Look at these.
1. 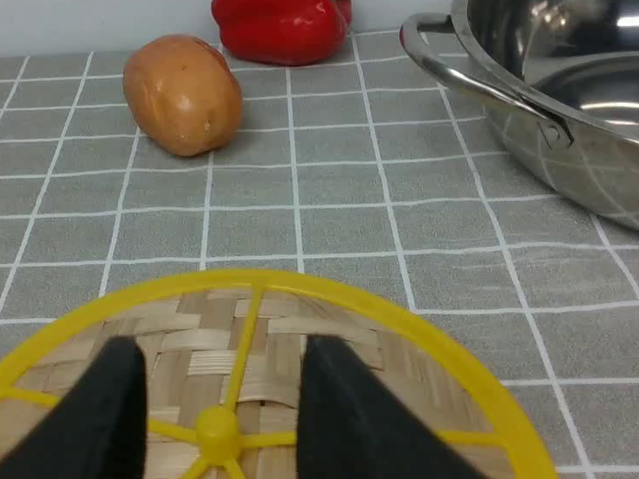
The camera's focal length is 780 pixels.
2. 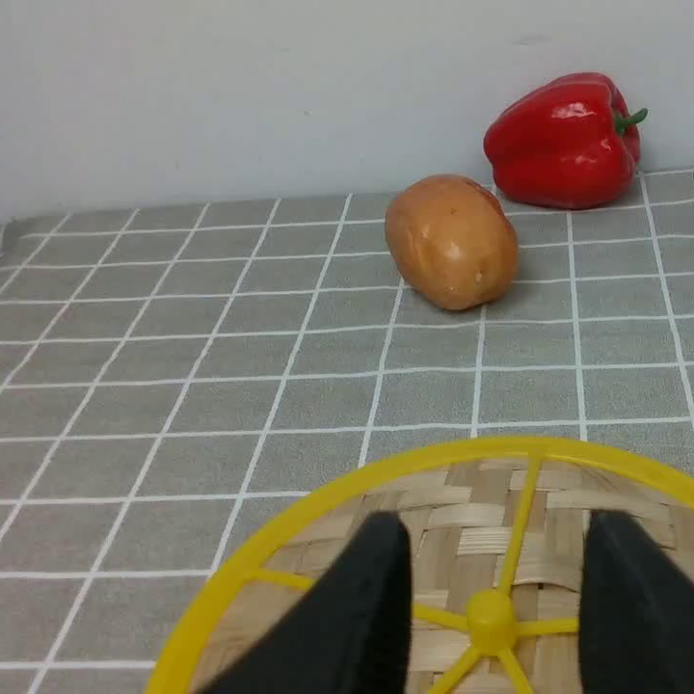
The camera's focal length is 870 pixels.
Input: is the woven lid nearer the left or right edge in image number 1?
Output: left
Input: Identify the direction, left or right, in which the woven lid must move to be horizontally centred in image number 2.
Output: left
